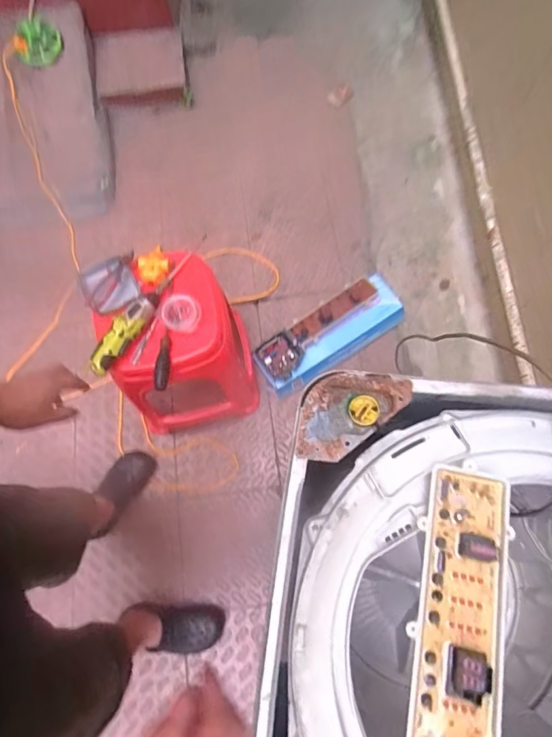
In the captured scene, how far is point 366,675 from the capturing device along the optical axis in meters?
0.86

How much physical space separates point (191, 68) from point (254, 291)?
106.1 cm

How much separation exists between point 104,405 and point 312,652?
1156 millimetres

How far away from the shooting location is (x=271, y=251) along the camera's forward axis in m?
1.63

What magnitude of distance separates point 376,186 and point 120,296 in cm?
115.6

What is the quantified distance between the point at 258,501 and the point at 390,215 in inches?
44.69

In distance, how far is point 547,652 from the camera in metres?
0.81

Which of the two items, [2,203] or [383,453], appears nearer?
[383,453]

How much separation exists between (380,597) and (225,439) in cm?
65.1

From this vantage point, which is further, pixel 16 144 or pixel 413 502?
pixel 16 144

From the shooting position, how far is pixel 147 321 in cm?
92.4

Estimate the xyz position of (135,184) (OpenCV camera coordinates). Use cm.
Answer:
(-53.6, -70.1, 165.9)

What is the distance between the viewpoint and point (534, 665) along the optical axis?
0.82 m

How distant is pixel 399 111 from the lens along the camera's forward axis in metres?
1.94

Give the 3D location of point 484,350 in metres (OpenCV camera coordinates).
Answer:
(0.644, -0.055, 1.337)

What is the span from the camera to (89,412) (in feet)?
4.68

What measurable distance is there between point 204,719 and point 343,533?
231 mm

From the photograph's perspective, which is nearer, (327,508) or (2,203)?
(327,508)

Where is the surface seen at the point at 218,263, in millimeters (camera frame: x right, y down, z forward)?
(-201, -369, 1526)

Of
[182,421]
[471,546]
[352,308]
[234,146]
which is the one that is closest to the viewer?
[471,546]

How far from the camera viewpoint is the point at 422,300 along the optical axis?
4.991ft

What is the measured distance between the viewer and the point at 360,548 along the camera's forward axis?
483 millimetres

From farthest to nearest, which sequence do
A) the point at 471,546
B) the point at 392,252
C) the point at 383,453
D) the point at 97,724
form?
the point at 392,252 > the point at 97,724 > the point at 383,453 > the point at 471,546
